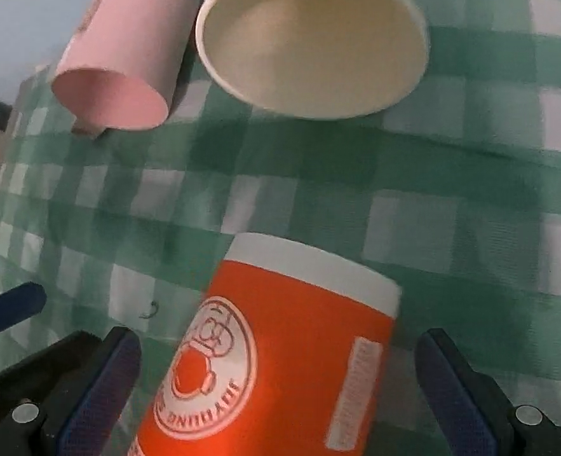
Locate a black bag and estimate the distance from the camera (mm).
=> I can't spot any black bag.
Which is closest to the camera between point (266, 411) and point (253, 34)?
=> Point (266, 411)
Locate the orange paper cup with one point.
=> (269, 429)
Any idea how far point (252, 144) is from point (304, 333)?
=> Around 116 mm
